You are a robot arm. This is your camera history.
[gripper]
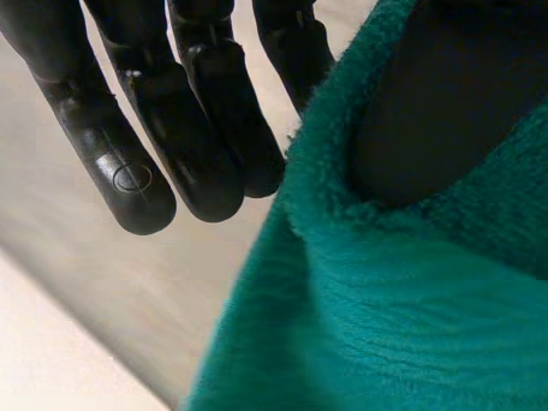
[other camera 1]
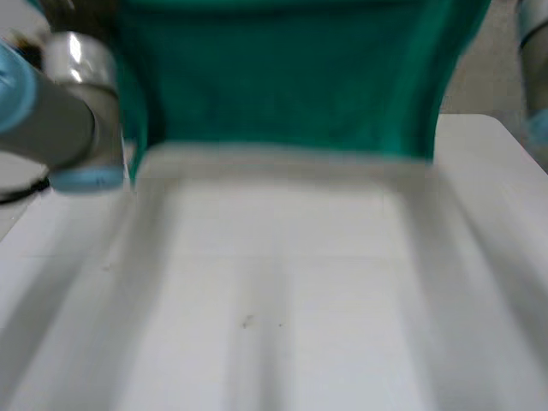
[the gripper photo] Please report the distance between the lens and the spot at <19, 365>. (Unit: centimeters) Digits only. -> 62.0
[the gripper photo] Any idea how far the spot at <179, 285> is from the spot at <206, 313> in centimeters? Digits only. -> 5.4
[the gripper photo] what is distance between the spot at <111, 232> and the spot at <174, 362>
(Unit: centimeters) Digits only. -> 20.5
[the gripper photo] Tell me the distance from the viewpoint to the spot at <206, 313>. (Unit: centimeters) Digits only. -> 62.2
